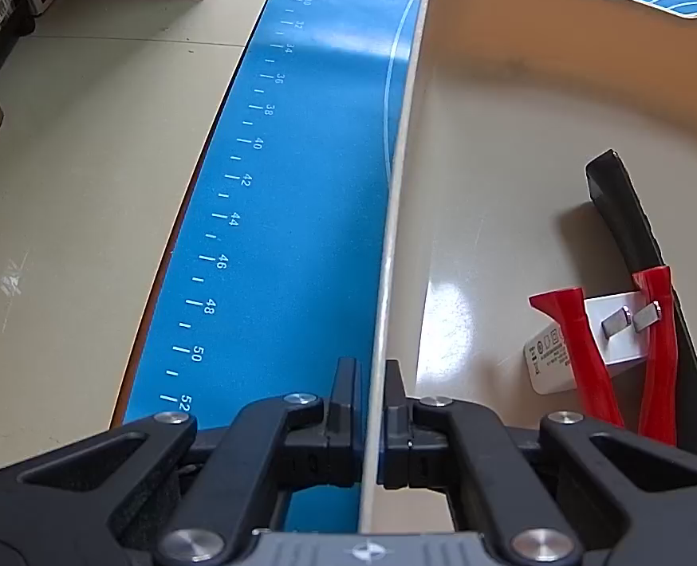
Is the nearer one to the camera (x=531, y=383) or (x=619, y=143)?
(x=531, y=383)

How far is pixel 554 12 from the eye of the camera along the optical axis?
0.800 feet

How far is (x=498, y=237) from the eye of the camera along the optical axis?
0.782 feet

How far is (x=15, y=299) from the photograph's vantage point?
2.188 feet

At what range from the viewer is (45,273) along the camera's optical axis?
0.683 meters

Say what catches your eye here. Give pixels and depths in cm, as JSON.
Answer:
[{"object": "blue mat", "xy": [274, 188], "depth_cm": 24.0}, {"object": "beige bin", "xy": [529, 92], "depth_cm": 26.9}, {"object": "black remote", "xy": [633, 228], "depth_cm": 21.9}, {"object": "bin we find red-handled pliers", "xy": [658, 338], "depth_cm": 18.1}]

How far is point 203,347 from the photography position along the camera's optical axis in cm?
21.4

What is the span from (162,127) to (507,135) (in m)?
0.637

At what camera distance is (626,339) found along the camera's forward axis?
18.6 centimetres

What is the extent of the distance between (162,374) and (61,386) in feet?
1.662

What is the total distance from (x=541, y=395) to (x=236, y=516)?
0.167 m

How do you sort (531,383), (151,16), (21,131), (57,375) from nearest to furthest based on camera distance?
(531,383) < (57,375) < (21,131) < (151,16)

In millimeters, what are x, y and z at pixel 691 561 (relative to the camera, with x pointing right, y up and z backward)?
(38, -32, -54)

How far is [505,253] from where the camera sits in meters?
0.236

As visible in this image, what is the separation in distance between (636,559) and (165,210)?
73.4cm

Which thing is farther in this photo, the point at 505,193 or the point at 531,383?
the point at 505,193

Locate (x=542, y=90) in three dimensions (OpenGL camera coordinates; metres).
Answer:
(0.095, 0.093, -0.269)

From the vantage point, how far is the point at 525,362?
0.217 m
